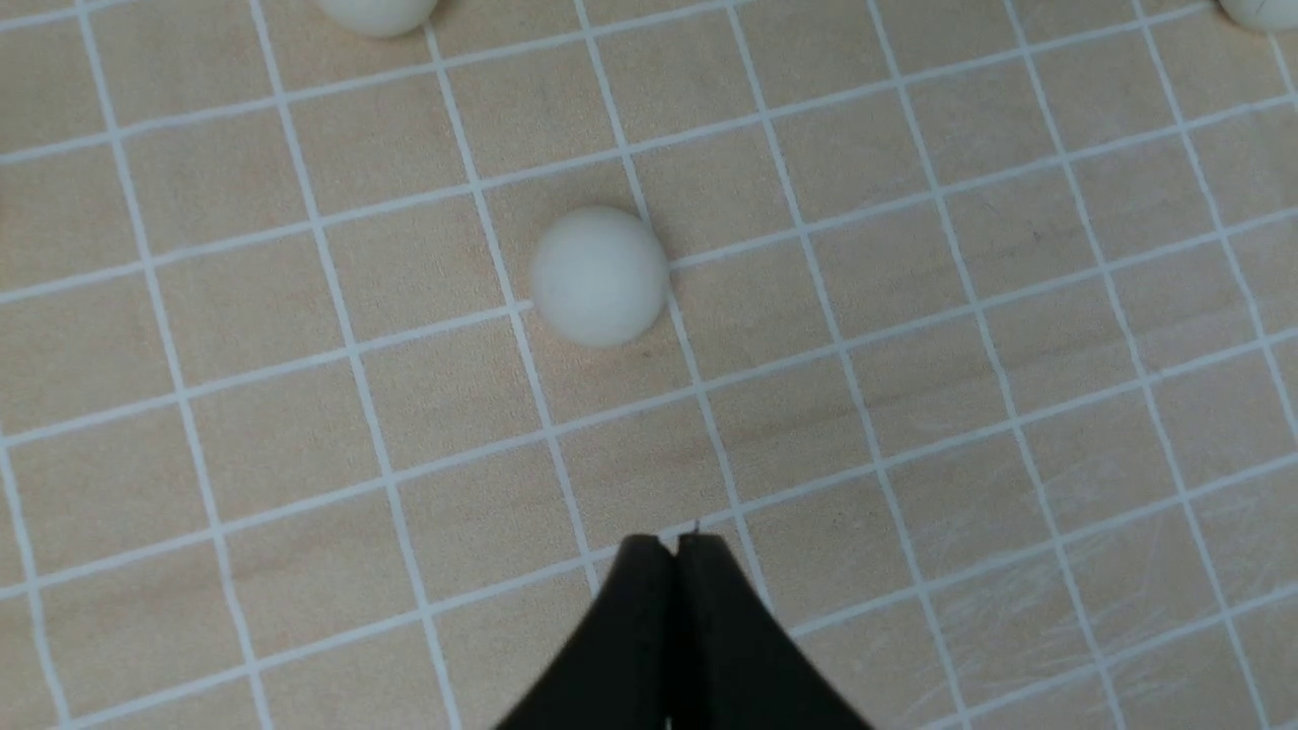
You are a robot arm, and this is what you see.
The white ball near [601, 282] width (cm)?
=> 3.8
